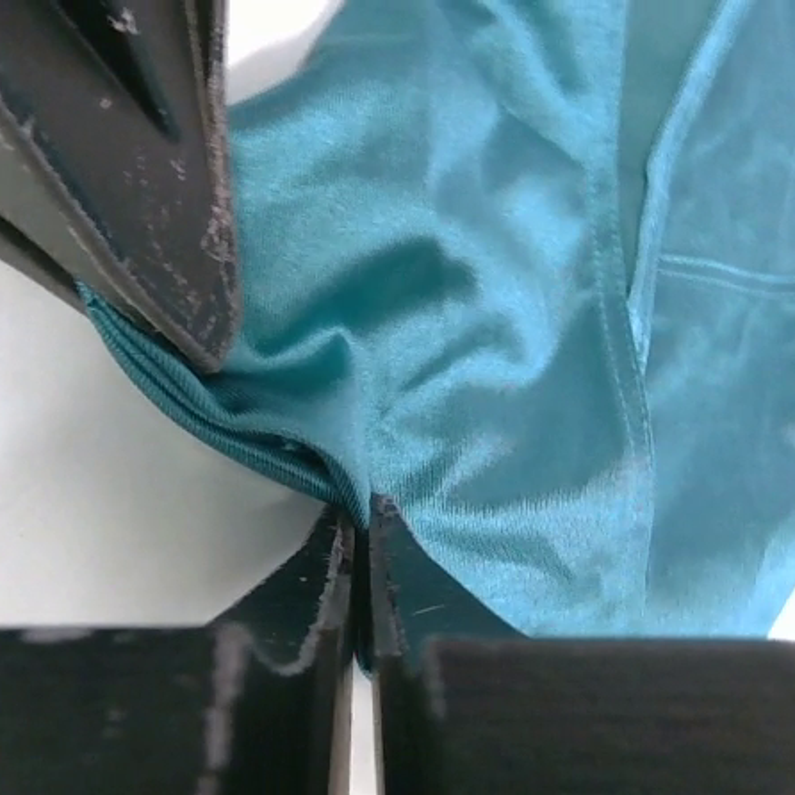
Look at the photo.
The approach depth from the fingertips to the cloth seen at <621, 435> is about 2.8 cm.
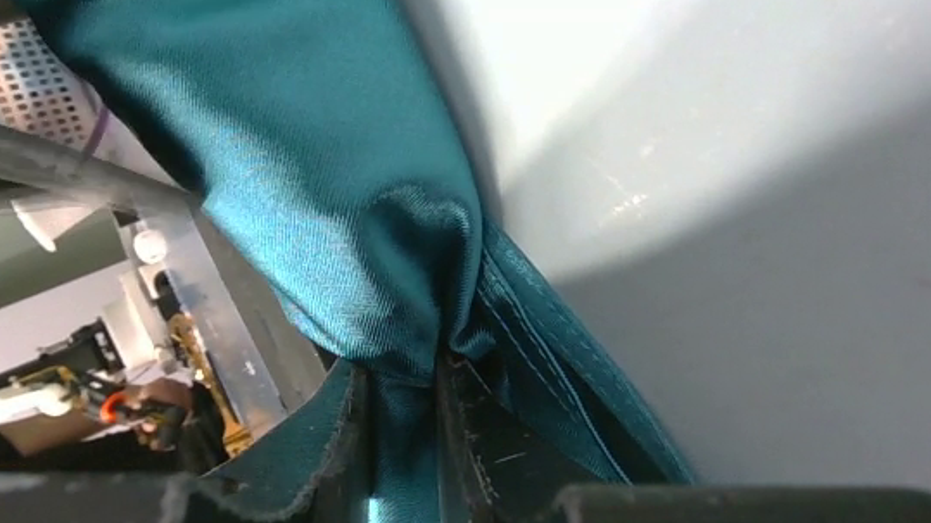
The approach depth from the fingertips to the cloth seen at <239, 33> is about 2.5 cm.
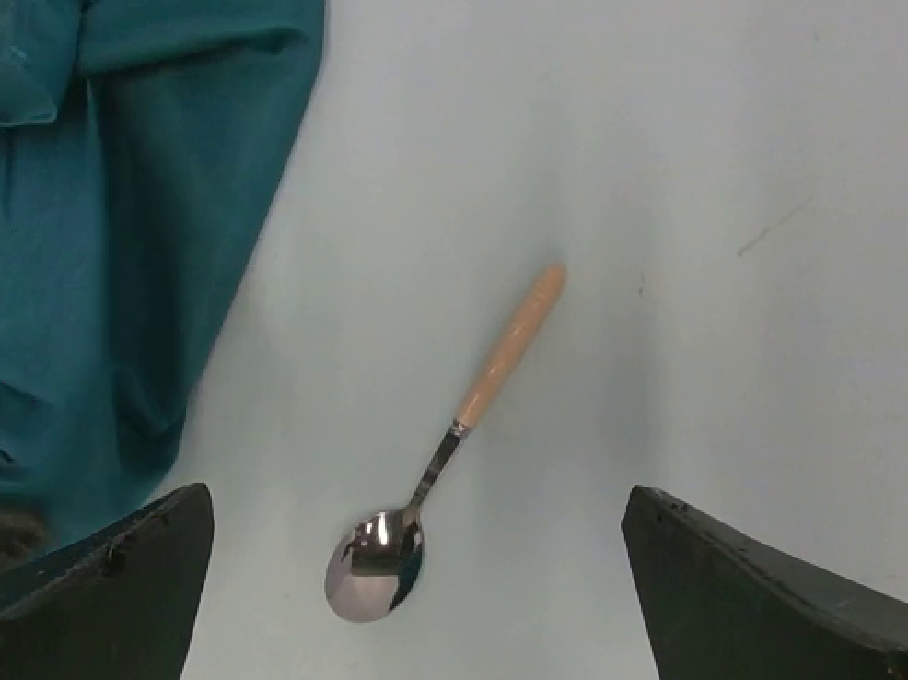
The approach depth from the fingertips to the cloth seen at <43, 225> is about 23.6 cm.
